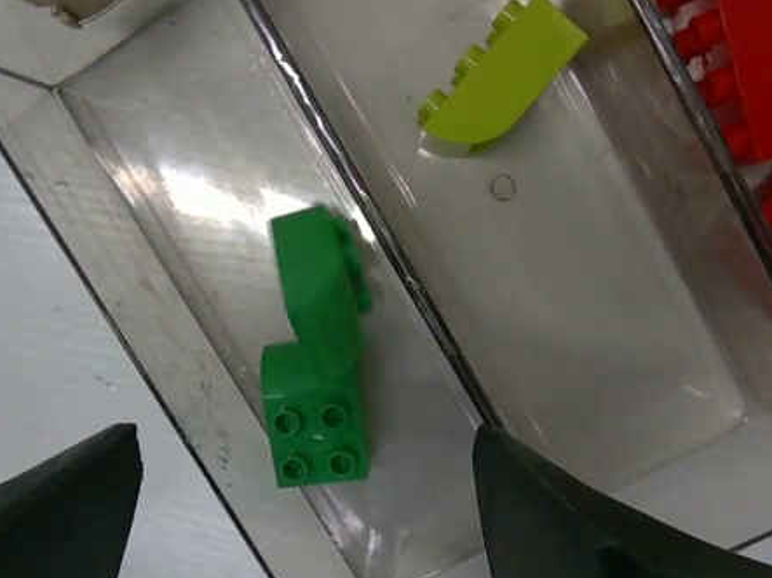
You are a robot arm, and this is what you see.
**Along the viewing direction, how far away is the lone lime brick seen at (499, 70) in cm?**
18.9 centimeters.

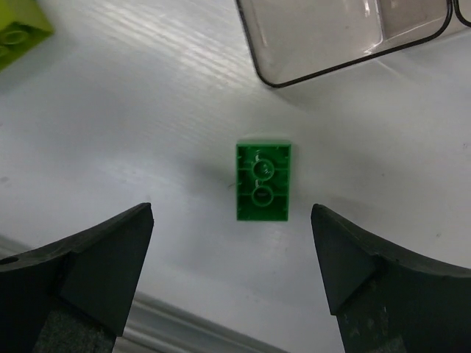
**Along the viewing direction, how far away is the upturned green lego seen at (263, 181) in cm?**
17.0 centimeters.

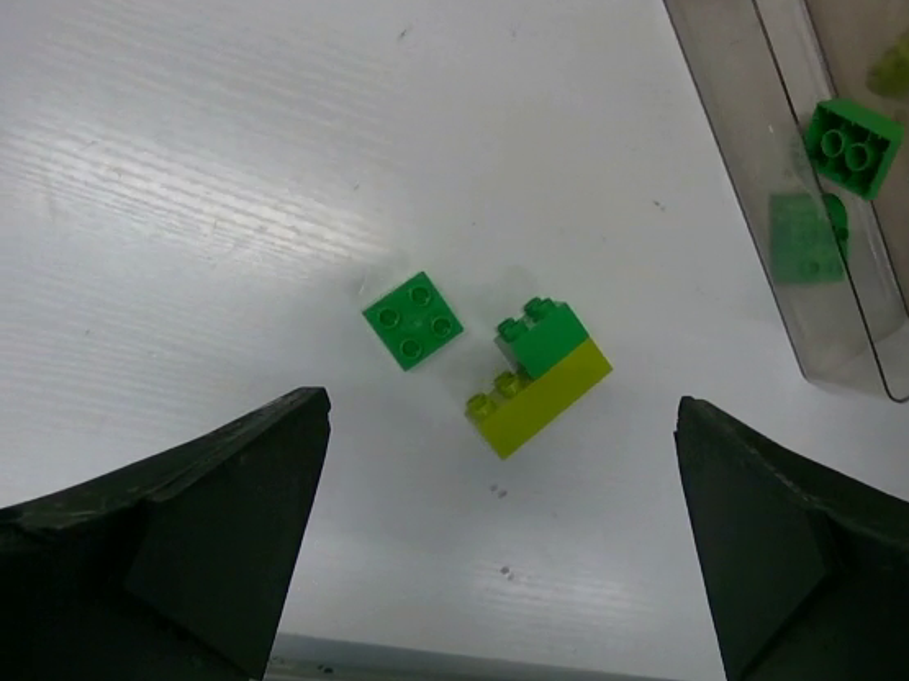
**Along the viewing direction, how far away is the longer yellow-green brick seen at (551, 396) in cm?**
27.8 centimeters.

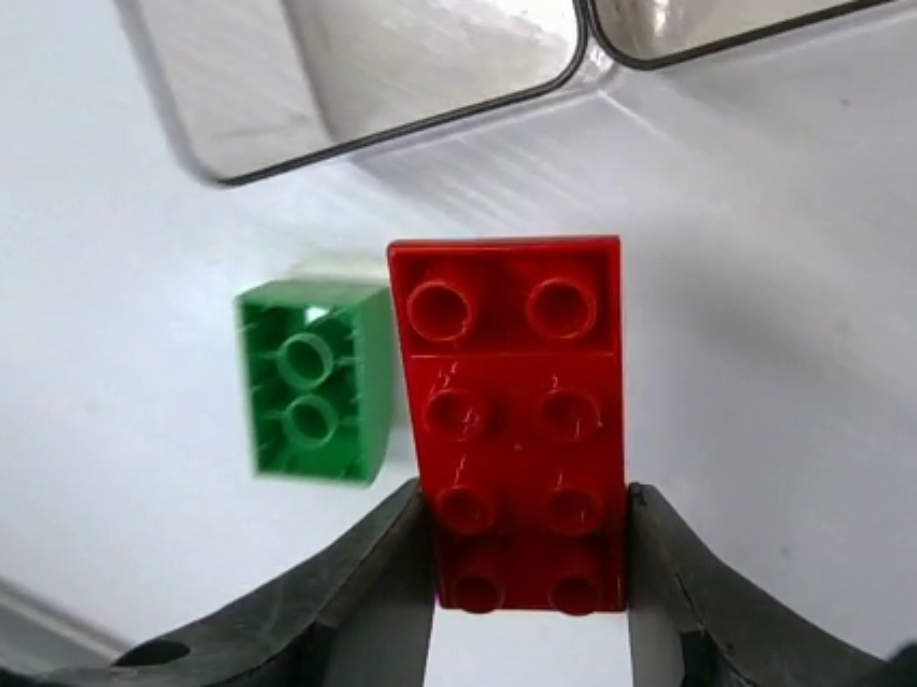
**Along the viewing direction, how far away is the green lego seen at (313, 405) in cm?**
21.2 centimeters.

